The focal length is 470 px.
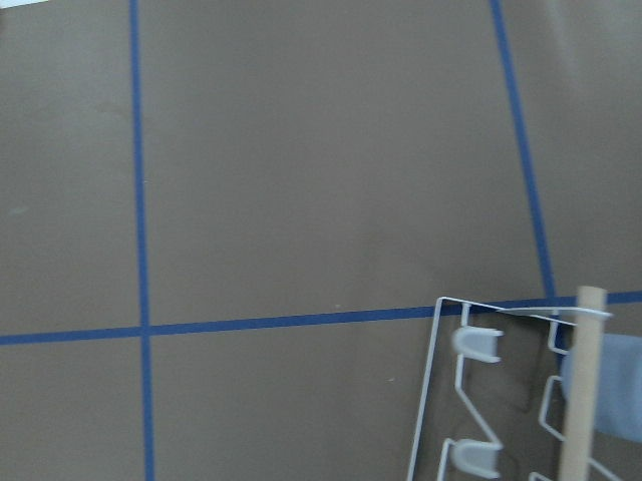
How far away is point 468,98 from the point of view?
0.475 meters

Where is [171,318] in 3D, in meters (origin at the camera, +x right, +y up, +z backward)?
(-0.154, -0.078, -0.478)

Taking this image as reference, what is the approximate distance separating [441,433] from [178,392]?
26.0cm

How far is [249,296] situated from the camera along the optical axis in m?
0.471

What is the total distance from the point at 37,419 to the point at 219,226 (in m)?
0.272

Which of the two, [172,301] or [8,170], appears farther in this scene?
[8,170]

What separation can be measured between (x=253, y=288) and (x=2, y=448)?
308mm

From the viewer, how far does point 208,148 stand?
0.496 m

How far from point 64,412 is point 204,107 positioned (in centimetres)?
34.9

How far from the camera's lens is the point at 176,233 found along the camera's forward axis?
0.487 m

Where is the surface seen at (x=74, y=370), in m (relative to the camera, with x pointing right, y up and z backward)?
(-0.254, -0.132, -0.480)

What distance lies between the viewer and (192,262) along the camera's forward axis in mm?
482

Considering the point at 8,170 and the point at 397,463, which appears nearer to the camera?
the point at 397,463

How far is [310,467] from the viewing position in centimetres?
44.6

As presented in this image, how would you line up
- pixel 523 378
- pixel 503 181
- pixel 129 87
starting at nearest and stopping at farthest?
pixel 523 378
pixel 503 181
pixel 129 87

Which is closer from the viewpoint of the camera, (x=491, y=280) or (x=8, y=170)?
(x=491, y=280)

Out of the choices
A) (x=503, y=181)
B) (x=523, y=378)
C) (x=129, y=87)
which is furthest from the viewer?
(x=129, y=87)

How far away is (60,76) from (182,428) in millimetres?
409

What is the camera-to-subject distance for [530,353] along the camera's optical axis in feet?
1.411

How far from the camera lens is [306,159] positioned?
483mm

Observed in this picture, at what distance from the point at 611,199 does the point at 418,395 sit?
10.43 inches

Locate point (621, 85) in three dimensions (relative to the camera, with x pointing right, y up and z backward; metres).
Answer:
(0.299, 0.156, -0.461)

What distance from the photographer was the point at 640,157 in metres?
0.451
